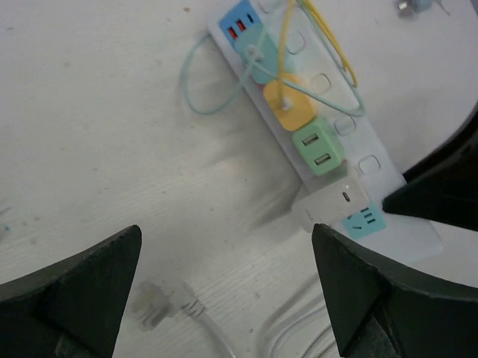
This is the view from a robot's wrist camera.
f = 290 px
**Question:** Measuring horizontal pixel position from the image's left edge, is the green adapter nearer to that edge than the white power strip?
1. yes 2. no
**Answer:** 1

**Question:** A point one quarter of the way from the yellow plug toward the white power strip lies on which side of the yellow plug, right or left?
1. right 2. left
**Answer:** 1

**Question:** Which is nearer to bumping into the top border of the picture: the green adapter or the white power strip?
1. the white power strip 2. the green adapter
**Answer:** 2

